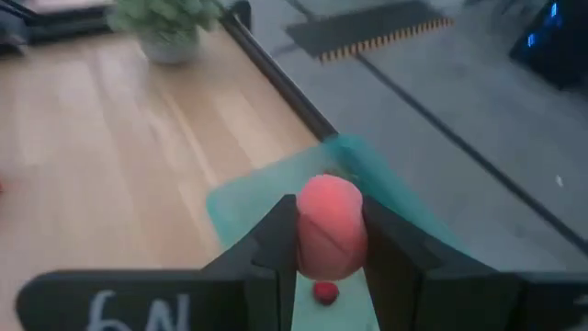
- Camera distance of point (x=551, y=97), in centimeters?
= 210.6
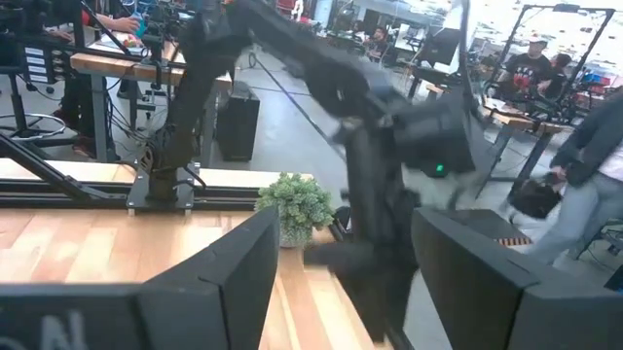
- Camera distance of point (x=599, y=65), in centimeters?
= 340.7
